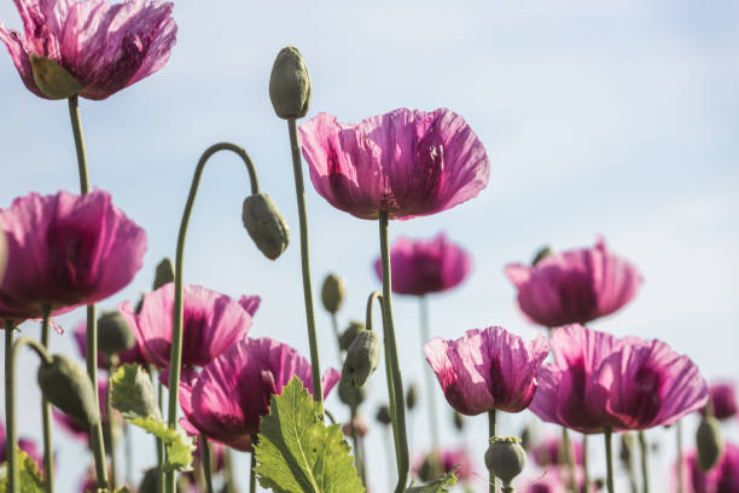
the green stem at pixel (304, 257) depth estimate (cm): 67.8
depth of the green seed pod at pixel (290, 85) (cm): 69.4
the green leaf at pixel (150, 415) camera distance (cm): 66.0
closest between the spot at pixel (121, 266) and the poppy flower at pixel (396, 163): spot at pixel (121, 266)
